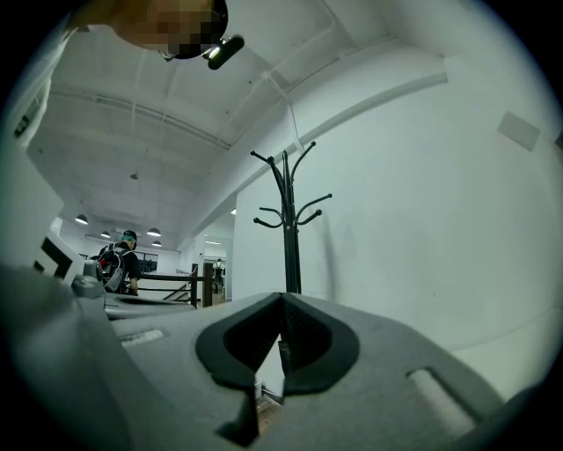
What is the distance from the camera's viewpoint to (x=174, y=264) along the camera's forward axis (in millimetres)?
5397

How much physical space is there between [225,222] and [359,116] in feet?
16.922

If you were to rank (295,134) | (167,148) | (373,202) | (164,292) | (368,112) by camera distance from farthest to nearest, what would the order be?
(164,292), (167,148), (295,134), (368,112), (373,202)

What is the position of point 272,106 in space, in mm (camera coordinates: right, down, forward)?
(-143, -1758, 1576)

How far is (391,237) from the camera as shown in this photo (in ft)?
1.624

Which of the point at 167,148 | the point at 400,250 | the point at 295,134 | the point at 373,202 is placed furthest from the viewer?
the point at 167,148

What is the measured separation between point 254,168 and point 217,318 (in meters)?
1.550

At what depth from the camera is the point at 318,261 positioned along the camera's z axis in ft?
2.397

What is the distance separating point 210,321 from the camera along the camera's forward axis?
0.061 metres

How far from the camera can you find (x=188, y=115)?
161.5 centimetres

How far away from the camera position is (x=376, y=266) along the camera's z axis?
51.1cm

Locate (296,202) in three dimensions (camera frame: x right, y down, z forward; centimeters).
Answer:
(10.8, -16.4, 94.2)

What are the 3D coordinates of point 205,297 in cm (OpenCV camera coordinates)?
(-144.4, 136.5, 212.5)

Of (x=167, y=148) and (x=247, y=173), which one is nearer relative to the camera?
(x=247, y=173)

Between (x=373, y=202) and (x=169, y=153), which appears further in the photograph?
(x=169, y=153)

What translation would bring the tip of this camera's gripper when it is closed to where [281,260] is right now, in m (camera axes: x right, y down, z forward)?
(0.001, 0.201, 0.827)

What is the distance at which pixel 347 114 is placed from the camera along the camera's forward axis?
2.428ft

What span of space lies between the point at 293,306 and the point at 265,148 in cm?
163.4

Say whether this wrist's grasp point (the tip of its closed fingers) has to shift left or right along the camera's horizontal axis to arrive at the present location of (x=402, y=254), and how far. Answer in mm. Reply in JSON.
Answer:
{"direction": "right", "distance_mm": 522}

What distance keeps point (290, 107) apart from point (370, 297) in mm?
1792

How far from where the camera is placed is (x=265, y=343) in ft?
0.264

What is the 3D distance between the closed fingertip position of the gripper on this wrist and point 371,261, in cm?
61.0

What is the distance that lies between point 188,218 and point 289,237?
5.227m

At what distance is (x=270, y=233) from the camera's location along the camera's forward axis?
107.9 centimetres

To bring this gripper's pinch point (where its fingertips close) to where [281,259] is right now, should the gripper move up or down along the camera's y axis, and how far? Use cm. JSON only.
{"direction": "down", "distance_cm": 19.2}

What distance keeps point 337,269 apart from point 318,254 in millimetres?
139
